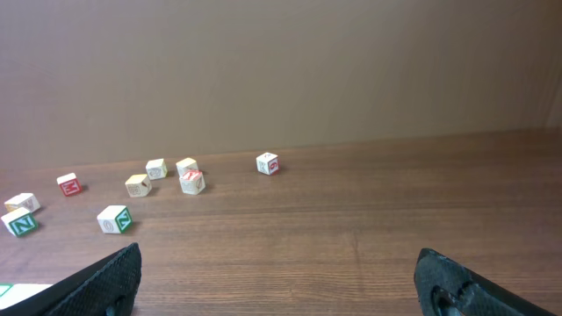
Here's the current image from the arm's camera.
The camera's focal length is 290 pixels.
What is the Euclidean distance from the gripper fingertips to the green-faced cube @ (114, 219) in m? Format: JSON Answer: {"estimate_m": 0.394}
